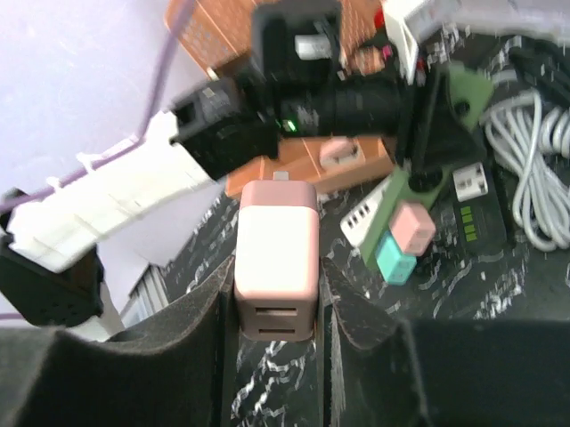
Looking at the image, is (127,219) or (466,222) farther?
(466,222)

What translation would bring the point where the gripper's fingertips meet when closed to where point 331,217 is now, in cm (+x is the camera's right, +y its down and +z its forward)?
(7.5, -1.3, 45.3)

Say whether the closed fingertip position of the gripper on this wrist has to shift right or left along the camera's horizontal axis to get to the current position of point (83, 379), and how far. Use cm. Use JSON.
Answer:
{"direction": "left", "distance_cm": 1.9}

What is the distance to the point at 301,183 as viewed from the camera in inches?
5.16

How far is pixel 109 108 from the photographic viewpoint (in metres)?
0.719

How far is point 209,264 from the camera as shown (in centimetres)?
77.4

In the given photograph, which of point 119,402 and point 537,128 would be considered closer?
point 119,402

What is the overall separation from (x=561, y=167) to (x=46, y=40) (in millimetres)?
751

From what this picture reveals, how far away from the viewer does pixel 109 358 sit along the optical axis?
1.76 inches

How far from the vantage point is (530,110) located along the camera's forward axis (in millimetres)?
426

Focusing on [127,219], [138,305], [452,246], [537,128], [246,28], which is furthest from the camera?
[138,305]

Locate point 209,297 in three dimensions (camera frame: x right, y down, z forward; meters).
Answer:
(-0.019, 0.021, 0.098)

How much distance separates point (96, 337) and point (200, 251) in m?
0.389

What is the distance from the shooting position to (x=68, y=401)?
1.52 inches

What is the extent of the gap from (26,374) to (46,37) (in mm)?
752

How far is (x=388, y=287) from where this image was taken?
489 millimetres

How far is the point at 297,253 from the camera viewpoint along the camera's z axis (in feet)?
0.387

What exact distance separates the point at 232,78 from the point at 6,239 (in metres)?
0.244

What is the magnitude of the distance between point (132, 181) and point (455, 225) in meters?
0.363

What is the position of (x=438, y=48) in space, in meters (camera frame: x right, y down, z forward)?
(0.240, -0.258, 0.594)

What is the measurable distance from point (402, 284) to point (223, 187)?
508 millimetres

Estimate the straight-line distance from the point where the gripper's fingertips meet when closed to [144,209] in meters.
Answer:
0.240

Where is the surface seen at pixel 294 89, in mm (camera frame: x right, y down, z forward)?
(8, -105, 327)

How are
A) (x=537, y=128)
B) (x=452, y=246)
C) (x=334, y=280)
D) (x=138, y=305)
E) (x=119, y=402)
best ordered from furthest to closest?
(x=138, y=305)
(x=452, y=246)
(x=537, y=128)
(x=334, y=280)
(x=119, y=402)

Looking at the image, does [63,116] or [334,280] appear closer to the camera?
[334,280]

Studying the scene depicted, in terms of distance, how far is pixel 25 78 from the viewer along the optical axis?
638 mm

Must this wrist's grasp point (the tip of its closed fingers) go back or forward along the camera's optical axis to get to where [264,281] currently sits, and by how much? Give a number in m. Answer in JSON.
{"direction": "back", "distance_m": 0.035}
